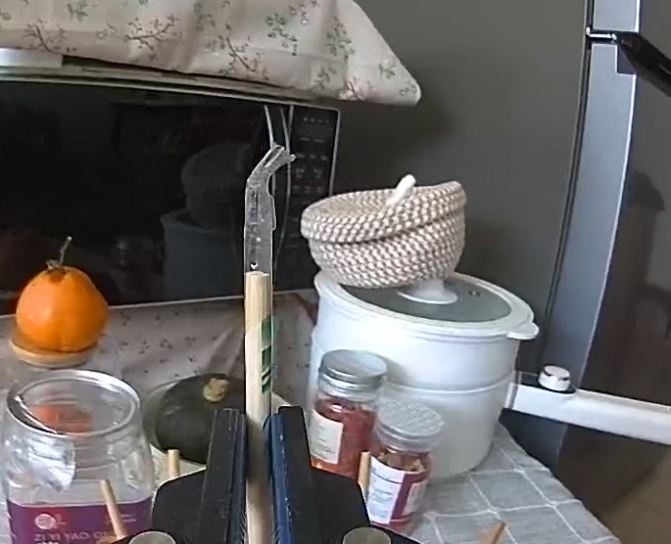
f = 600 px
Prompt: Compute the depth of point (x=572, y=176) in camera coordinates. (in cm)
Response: Approximately 72.3 centimetres.

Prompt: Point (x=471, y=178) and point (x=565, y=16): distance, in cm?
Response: Approximately 26.9 centimetres.

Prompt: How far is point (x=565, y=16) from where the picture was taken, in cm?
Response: Approximately 69.9 centimetres.

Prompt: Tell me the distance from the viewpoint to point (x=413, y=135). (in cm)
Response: Approximately 91.6 centimetres.

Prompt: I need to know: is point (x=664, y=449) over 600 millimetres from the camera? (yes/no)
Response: Yes.

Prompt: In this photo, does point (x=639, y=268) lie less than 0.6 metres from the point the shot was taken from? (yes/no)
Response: No.

